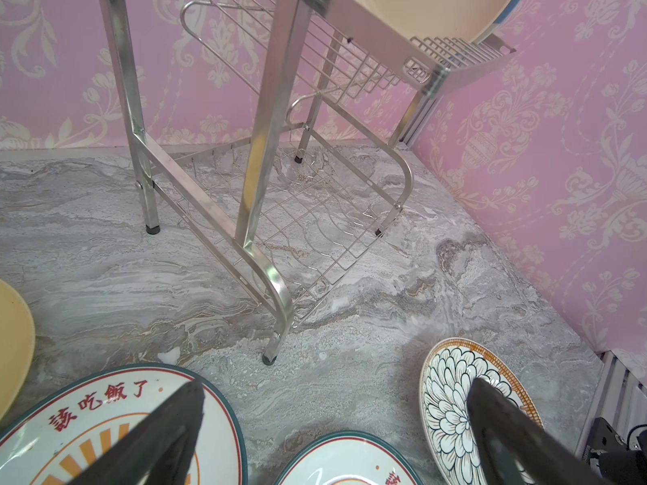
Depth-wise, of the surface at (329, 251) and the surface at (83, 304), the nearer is the surface at (83, 304).
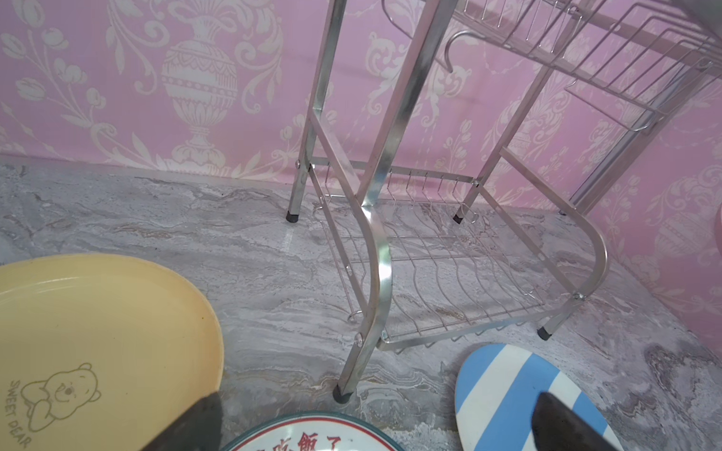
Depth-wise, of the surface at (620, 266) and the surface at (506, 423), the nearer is the surface at (506, 423).
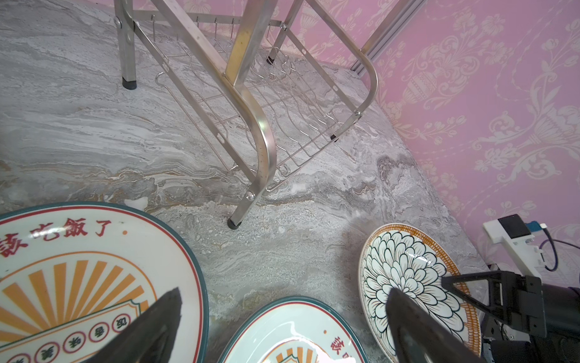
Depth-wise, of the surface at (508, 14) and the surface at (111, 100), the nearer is the surface at (111, 100).
